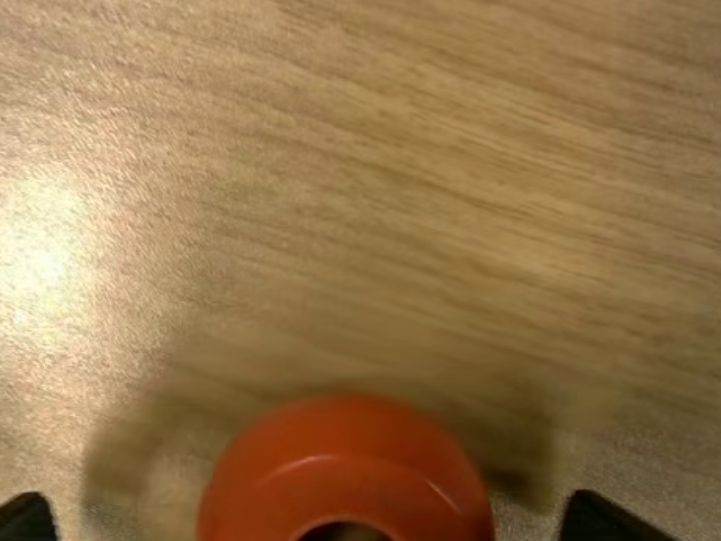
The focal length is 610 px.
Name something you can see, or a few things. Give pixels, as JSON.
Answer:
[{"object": "orange ring", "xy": [243, 515]}]

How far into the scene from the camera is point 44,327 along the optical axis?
0.092 meters

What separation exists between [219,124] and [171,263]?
0.022 meters

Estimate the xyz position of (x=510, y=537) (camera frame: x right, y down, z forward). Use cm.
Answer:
(2.5, 4.4, 10.1)

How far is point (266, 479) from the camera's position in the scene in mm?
78

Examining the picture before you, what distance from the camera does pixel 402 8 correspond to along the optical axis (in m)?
0.087

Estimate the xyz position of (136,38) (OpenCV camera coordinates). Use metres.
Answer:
(-0.032, -0.033, 0.086)

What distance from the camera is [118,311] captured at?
9.2cm

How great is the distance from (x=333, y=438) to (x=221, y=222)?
0.036m

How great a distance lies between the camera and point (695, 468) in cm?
10.1

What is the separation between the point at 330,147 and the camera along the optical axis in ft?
0.295

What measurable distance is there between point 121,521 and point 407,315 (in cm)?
6.0

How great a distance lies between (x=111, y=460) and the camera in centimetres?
9.6

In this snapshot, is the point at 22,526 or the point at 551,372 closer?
the point at 22,526

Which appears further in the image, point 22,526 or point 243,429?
point 243,429

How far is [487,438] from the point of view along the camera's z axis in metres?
0.098

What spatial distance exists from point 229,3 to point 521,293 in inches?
2.36
